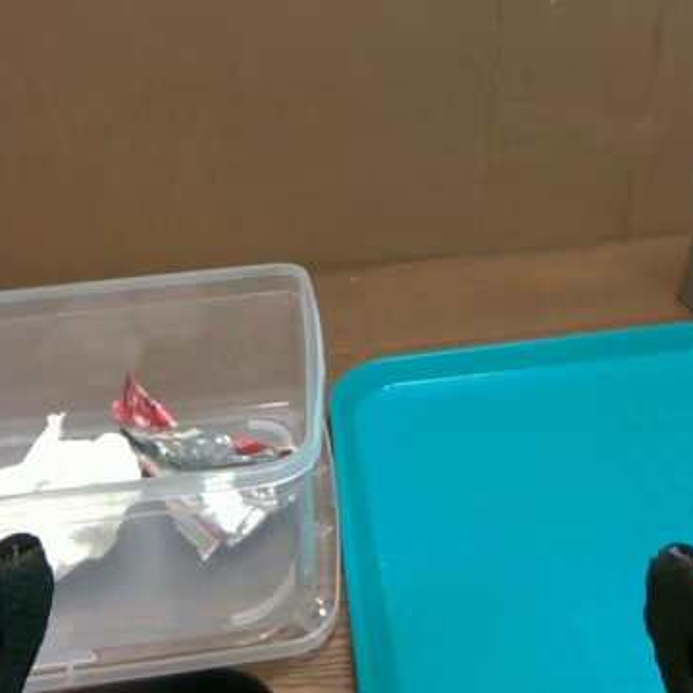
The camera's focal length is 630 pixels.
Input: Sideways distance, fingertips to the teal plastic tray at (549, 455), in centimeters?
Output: Estimate: 11.4 cm to the right.
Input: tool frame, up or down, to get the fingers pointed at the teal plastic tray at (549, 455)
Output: It's down in the gripper's frame.
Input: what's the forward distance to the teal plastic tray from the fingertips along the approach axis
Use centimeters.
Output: The teal plastic tray: 22.6 cm.
